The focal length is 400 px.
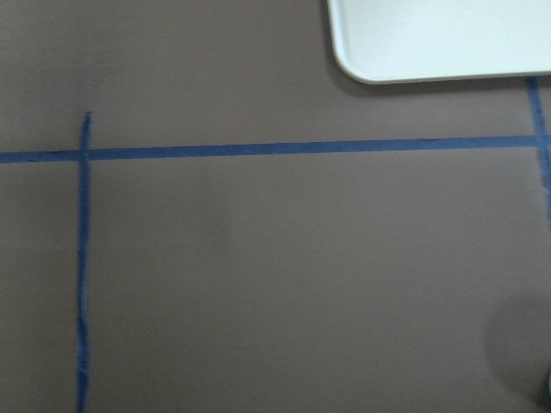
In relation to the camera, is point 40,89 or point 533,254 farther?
point 40,89

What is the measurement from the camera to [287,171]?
1.140 ft

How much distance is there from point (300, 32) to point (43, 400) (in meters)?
0.384

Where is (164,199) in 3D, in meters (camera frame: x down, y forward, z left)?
(-0.008, 0.347, 0.097)

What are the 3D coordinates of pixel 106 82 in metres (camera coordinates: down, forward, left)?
(-0.115, 0.363, 0.154)

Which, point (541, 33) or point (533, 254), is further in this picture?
point (541, 33)

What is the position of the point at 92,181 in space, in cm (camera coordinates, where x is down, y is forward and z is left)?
(-2.3, 35.0, 16.0)

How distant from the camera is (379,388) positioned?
12.64 inches

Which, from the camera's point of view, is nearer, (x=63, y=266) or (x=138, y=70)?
(x=63, y=266)

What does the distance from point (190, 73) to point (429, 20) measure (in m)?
0.222

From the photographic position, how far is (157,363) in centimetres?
32.8

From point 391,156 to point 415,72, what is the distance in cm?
7.9

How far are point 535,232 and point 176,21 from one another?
36.6 centimetres

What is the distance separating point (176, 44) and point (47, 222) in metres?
0.195

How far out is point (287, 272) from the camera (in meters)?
0.336

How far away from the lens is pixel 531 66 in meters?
0.354

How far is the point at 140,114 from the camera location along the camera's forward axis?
35.8 cm

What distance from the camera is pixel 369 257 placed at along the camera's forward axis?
336mm

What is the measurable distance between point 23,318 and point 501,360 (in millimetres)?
395

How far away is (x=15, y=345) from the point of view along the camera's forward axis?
0.331 metres

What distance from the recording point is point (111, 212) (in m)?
0.346
